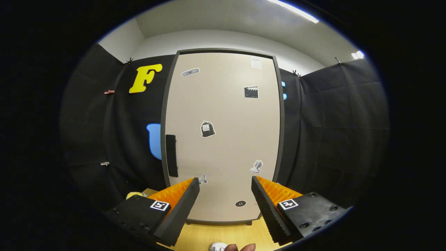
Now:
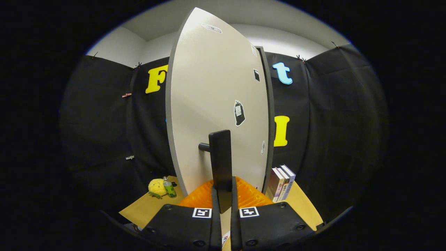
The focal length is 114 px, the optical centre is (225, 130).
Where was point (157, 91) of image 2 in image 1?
[142, 92]
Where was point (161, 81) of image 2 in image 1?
[148, 81]
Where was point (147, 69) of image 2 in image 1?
[136, 66]
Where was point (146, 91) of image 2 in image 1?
[130, 90]
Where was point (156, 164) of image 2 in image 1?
[133, 174]
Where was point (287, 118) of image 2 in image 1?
hidden
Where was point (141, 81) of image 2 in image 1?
[127, 79]
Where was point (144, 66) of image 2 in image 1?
[134, 62]
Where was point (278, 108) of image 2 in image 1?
hidden
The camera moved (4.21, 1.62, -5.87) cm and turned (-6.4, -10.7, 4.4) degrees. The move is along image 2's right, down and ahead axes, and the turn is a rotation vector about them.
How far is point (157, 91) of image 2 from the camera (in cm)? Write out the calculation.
Same point in image 1: (142, 92)
Lens distortion: too large to triangulate
Depth by eye ≈ 83.6 cm
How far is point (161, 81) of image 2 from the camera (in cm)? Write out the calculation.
Same point in image 1: (148, 81)
Lens distortion: too large to triangulate
Depth by eye ≈ 81.9 cm
